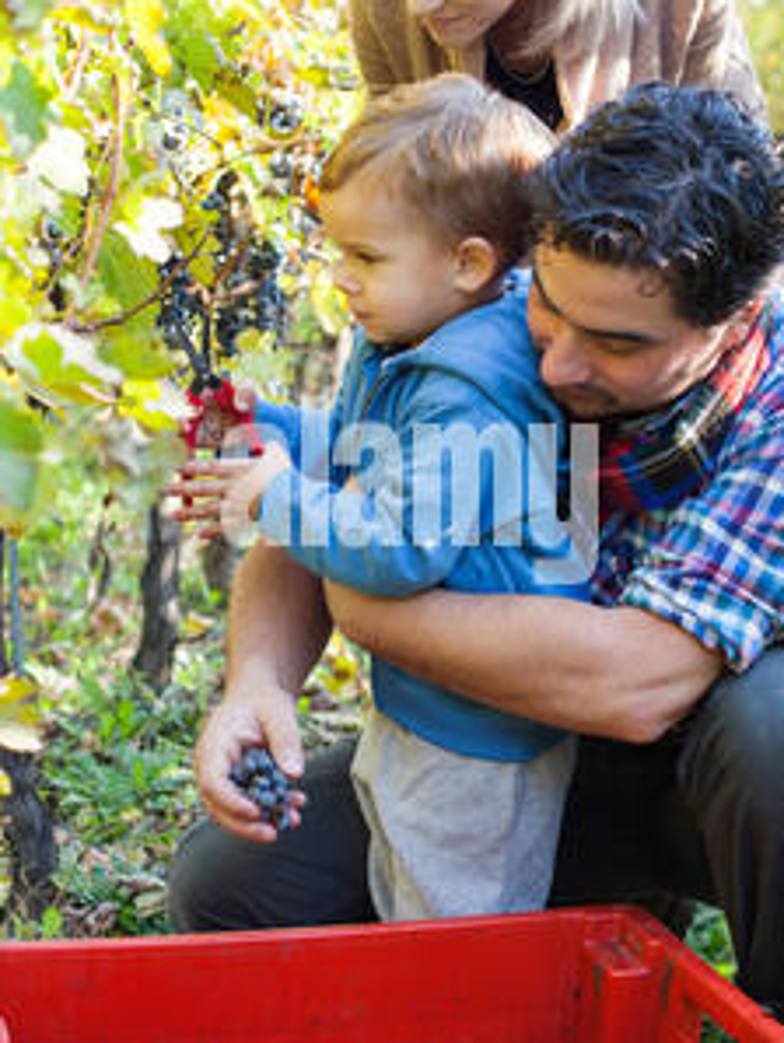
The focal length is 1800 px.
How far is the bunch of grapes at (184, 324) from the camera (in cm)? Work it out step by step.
Edge pixels: (173, 255), (201, 378)
Real size ≈ 15.9 cm
Apparent size = √((201 − 173)² + (378 − 255)²) = 126 px
Distance = focal length × real size ÷ apparent size = 1800 × 15.9 ÷ 126 = 227.1 cm
